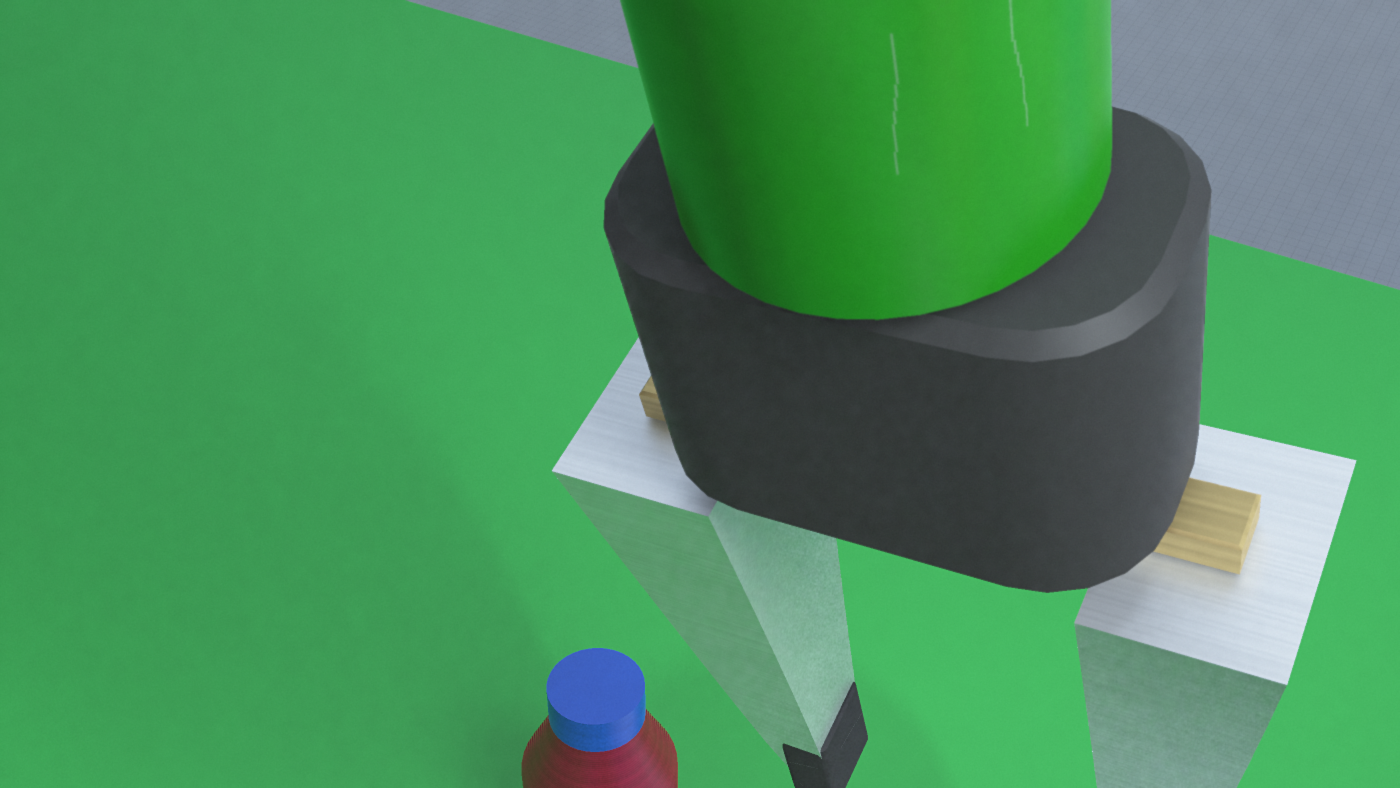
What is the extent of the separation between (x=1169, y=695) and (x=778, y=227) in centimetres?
9.1

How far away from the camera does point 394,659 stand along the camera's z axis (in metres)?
0.671

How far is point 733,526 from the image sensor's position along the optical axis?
238 mm

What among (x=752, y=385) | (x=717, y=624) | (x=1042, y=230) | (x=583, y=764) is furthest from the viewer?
(x=583, y=764)

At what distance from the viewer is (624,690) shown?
49.9 centimetres

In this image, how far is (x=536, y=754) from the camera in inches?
20.26

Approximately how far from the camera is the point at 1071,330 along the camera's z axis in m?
0.169

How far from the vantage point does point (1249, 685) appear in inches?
7.91

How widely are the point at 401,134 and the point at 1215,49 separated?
7.016 ft

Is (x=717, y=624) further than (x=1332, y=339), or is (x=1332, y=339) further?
(x=1332, y=339)

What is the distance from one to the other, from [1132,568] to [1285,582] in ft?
0.061

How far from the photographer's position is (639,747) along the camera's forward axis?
50.7 centimetres

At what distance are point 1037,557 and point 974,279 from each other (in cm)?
4.4

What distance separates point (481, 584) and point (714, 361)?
524 mm

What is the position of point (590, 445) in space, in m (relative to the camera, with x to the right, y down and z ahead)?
(-0.016, 0.008, 0.243)

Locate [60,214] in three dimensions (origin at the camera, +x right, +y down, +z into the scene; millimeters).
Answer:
(-356, -100, 916)

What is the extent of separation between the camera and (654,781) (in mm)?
512

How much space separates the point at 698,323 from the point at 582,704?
323 mm

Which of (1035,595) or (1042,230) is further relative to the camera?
(1035,595)

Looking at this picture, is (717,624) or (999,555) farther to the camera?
(717,624)

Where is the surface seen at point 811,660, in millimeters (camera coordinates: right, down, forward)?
(19, 46, 282)

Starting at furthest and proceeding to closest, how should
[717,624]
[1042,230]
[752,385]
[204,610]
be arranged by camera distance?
[204,610] > [717,624] > [752,385] > [1042,230]

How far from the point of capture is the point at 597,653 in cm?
51.0
